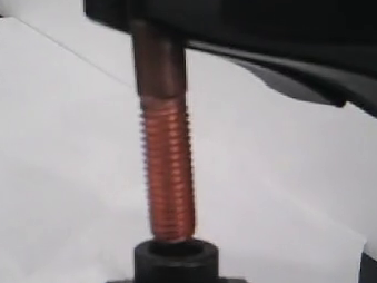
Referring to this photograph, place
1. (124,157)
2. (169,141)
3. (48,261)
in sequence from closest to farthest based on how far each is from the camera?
(169,141)
(48,261)
(124,157)

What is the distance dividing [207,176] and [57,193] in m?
0.212

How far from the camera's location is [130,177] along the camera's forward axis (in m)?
0.627

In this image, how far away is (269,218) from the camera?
0.682 metres

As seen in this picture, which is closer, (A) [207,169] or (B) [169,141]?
(B) [169,141]

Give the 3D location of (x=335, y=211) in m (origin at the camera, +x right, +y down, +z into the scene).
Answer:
(0.190, 0.091, 0.715)

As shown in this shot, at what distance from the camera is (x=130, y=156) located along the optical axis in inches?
26.01

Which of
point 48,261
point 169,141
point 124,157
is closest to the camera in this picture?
point 169,141

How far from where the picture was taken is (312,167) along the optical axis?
2.302ft

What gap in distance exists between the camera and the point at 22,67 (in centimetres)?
70.8

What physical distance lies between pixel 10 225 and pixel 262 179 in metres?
0.362

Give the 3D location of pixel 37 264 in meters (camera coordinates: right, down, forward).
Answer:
(-0.133, 0.108, 0.469)

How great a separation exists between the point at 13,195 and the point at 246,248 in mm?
263

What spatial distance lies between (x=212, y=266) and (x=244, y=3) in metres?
0.050

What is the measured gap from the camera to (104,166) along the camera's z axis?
62.2 centimetres

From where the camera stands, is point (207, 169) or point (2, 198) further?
point (207, 169)

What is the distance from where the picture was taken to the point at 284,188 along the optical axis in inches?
28.73

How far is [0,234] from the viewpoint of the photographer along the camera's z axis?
0.476 m

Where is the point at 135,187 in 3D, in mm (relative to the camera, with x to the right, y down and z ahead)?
(-61, 53, 618)

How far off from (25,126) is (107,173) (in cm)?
10.7

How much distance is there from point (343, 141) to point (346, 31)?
0.598 meters

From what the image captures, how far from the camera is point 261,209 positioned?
0.688 metres

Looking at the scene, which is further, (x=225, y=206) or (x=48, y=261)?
(x=225, y=206)
